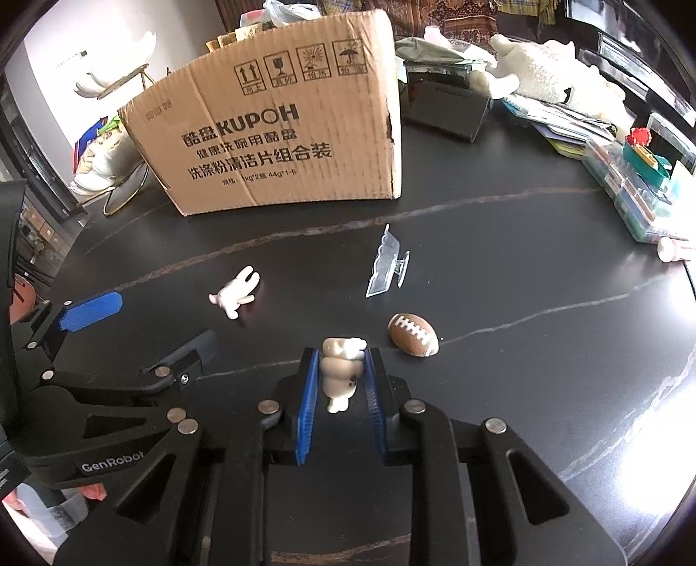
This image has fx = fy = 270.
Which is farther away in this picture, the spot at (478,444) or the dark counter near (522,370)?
The dark counter near (522,370).
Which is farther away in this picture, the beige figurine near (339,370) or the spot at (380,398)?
The beige figurine near (339,370).
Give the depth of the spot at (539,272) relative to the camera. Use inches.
6.1 in.
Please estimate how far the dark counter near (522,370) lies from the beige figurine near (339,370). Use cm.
11.1 cm.
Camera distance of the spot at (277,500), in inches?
4.4 in.
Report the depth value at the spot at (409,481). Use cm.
10.9 cm.
